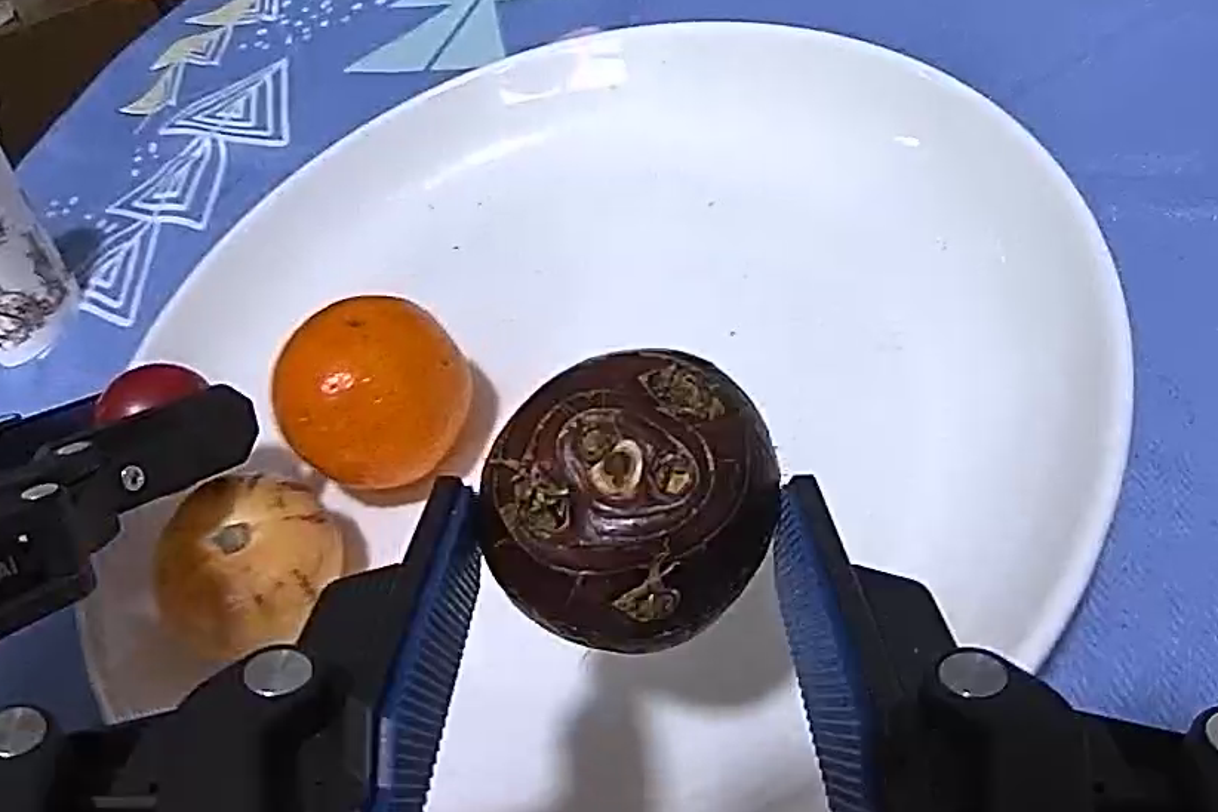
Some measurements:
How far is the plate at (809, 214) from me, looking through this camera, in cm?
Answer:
About 24.3 cm
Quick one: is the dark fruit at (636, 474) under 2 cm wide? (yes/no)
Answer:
No
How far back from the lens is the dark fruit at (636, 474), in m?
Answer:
About 0.110 m
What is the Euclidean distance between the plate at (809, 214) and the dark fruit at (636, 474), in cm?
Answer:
About 14.6 cm
